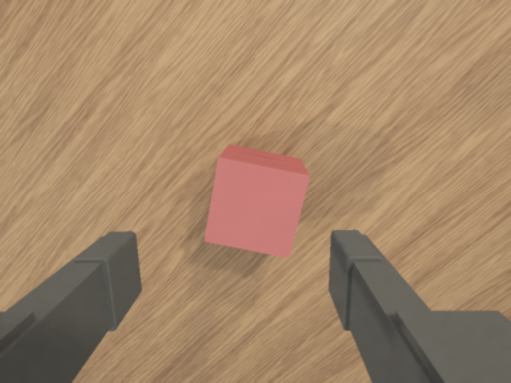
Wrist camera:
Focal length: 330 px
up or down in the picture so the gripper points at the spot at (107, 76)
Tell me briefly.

Looks like up.

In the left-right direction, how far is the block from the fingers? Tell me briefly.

For the block: 7 millimeters right.

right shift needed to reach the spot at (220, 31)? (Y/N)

N.

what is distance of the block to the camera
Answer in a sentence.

The block sits about 210 millimeters away.

